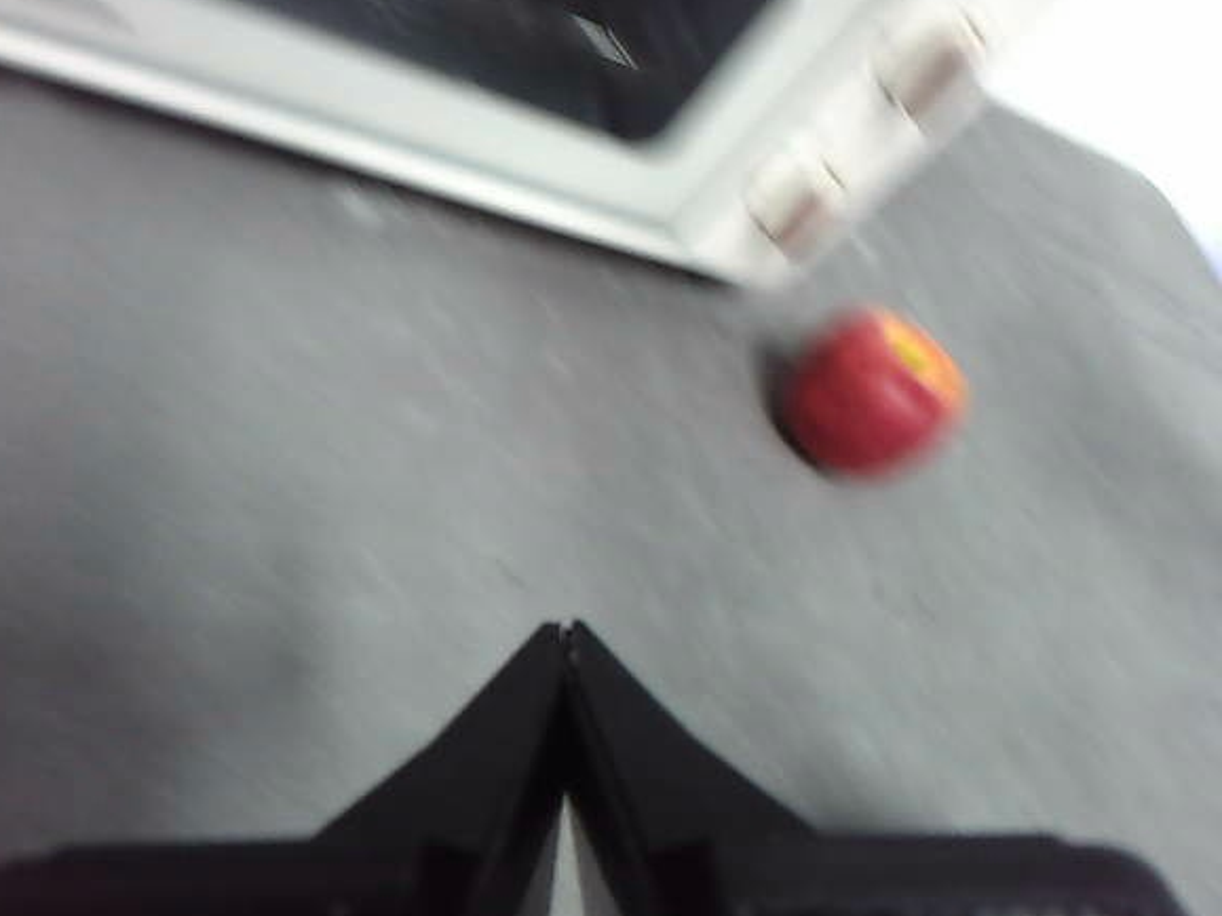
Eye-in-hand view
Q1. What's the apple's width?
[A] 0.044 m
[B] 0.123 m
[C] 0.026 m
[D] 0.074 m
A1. D

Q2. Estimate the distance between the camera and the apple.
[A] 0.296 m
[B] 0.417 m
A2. B

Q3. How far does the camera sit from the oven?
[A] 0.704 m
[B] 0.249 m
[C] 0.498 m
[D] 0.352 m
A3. D

